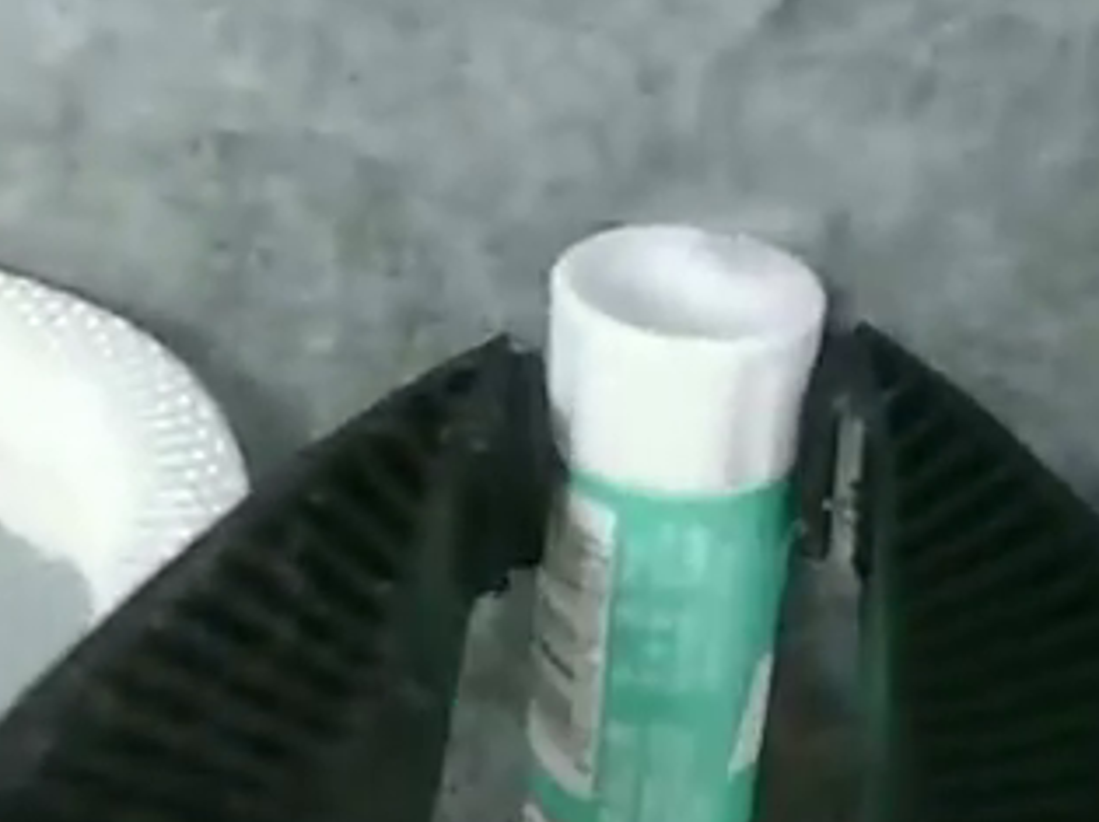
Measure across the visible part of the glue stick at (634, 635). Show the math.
True size ~ 1.8 cm
Endpoints: (536, 630), (771, 644)
Size in the image = sqrt((771 - 536)**2 + (644 - 630)**2) = 235 px
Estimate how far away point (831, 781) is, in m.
0.143
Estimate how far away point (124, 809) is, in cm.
8.4
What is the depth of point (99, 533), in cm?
12.5
